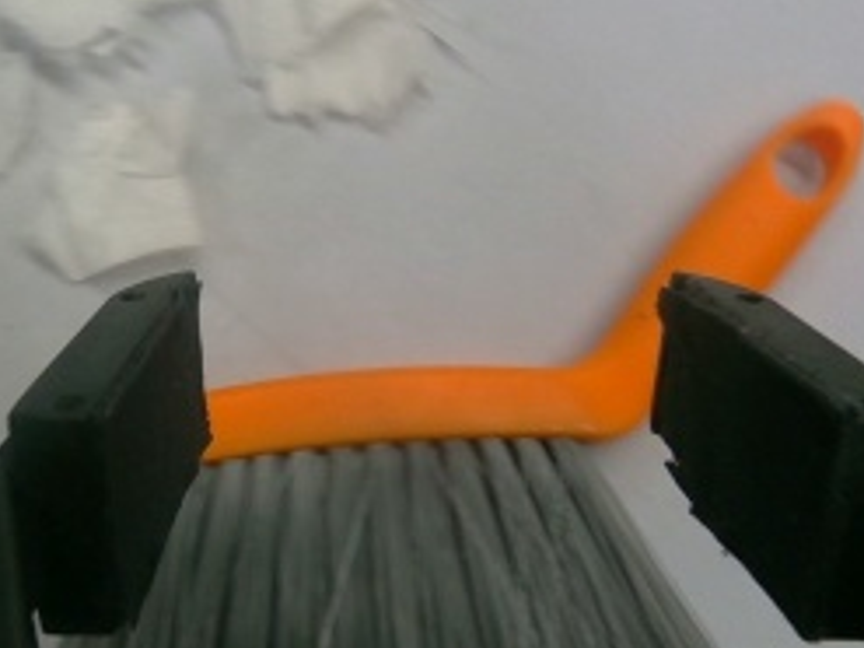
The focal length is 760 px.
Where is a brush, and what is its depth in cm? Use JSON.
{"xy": [407, 562], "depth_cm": 15.7}
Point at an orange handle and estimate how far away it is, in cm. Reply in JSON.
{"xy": [582, 397], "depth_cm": 16.7}
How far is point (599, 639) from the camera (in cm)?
14.7
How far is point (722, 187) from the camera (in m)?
0.193
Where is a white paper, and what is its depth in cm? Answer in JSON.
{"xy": [120, 218], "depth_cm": 18.4}
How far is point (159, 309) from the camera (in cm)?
8.8
